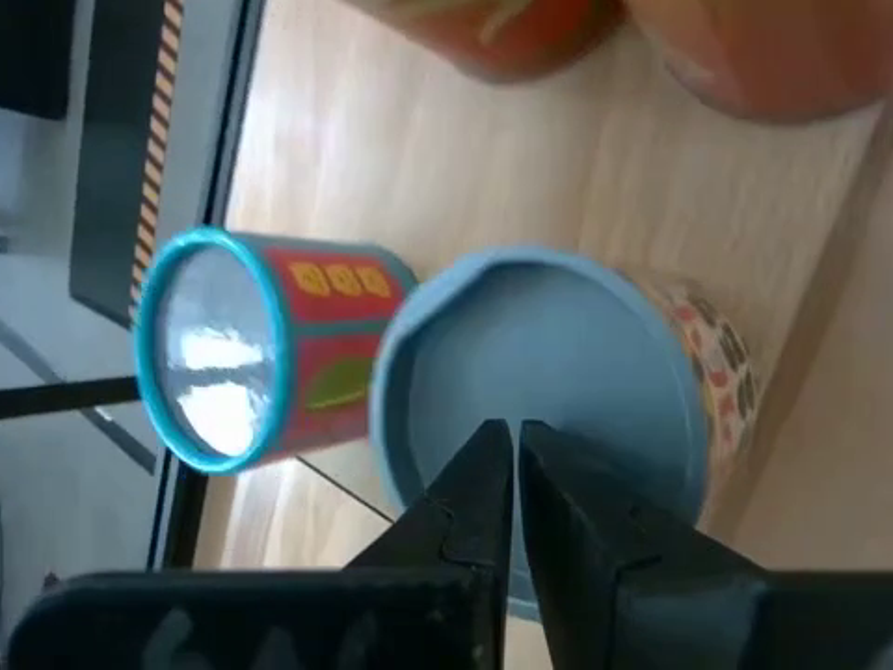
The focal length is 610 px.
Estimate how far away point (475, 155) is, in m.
0.17
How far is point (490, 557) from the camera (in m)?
0.06
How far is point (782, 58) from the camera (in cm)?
9.1
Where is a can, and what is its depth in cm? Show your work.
Location: (265, 308)
Endpoints: (258, 461), (282, 239)
Span in the image = sqrt((282 - 258)^2 + (461 - 239)^2) = 223 px
Actual span ≈ 5.4 cm
Distance = focal length * actual span / span in the image = 610 * 5.4 / 223 = 14.8 cm
